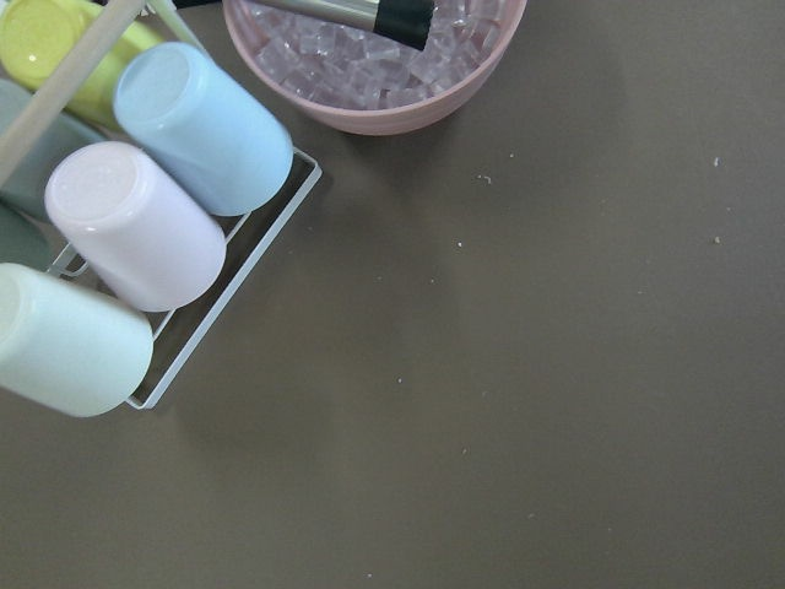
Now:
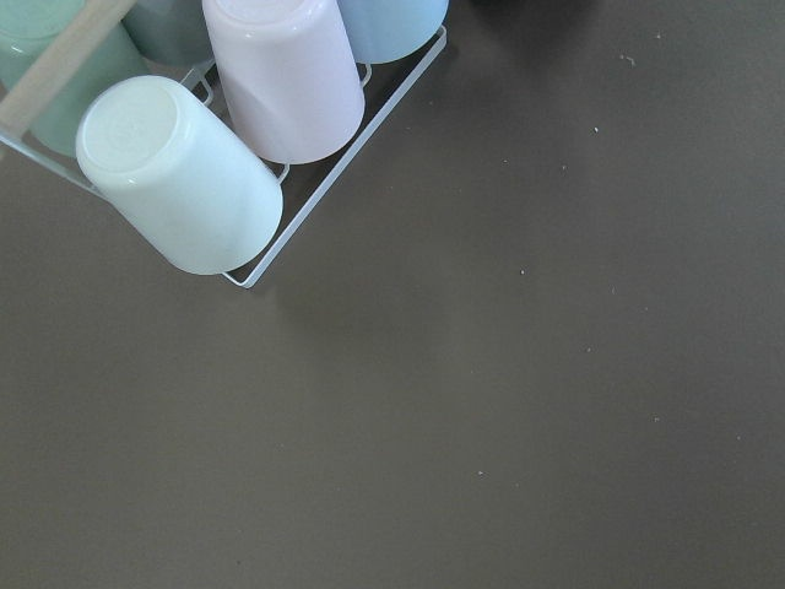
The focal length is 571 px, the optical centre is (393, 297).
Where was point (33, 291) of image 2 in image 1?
out of view
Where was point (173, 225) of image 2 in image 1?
[36, 388]
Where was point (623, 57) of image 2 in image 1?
[481, 175]
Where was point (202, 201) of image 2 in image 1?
[59, 366]
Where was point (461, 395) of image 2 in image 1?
[347, 502]
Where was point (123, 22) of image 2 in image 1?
[2, 203]
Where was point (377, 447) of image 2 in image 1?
[271, 557]
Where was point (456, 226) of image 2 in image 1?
[337, 340]
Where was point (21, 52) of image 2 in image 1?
out of view
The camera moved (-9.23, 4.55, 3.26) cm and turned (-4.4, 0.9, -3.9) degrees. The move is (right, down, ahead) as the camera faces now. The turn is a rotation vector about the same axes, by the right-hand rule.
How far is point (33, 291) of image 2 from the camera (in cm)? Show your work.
In image 1: out of view, so can't triangulate
Estimated depth ~ 41.0 cm
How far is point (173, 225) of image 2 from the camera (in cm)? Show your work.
In image 1: (36, 388)
Lens distortion: small
With the camera's turn undone = (36, 388) rotated by (4.4, -0.9, 3.9) degrees = (22, 319)
Disparity in x = 22 - 173 = -151 px
Pixels from centre = 22 - 393 = -371 px
Depth = (focal length * move right - pixels from centre * move ahead) / disparity = (571 * (-9.23) - (-371) * 3.26) / (-151) = (-5270.33 - (-1209.46)) / (-151) = -4060.87 / (-151) = 26.9 cm
